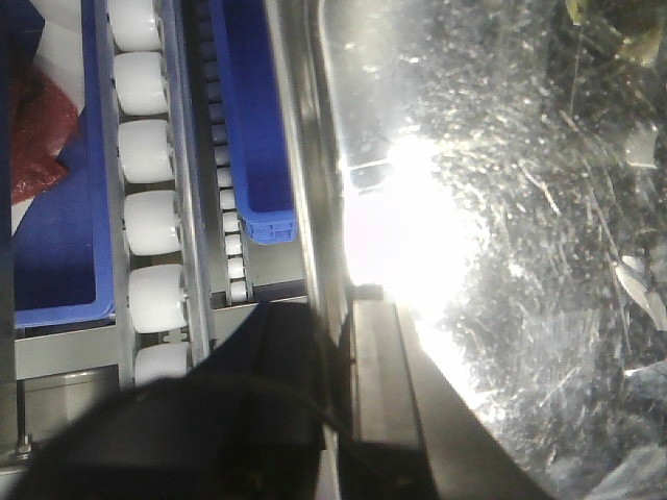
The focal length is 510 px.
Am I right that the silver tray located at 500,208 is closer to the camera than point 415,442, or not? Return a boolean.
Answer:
false
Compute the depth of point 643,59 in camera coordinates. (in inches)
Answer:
Looking through the camera, point 643,59 is about 6.3 inches away.
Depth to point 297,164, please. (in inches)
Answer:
From the viewpoint of this photo, point 297,164 is 5.0 inches away.
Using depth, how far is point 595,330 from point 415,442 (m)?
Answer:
The distance separating point 595,330 and point 415,442 is roughly 0.109 meters.
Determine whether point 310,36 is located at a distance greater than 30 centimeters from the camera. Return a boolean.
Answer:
false
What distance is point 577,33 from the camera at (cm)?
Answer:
The estimated depth of point 577,33 from the camera is 15.1 centimeters.
